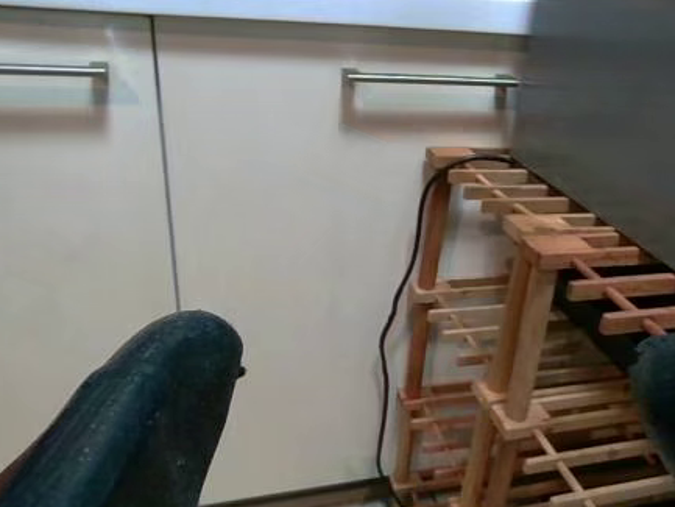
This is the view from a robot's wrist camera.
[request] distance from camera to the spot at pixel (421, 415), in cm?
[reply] 86.5
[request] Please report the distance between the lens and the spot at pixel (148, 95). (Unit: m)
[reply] 0.645
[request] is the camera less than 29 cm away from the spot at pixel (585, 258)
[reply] no
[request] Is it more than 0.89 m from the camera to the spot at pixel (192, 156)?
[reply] no
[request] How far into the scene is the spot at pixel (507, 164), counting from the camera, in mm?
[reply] 702
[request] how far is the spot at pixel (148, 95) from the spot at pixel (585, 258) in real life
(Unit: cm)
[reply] 44.2
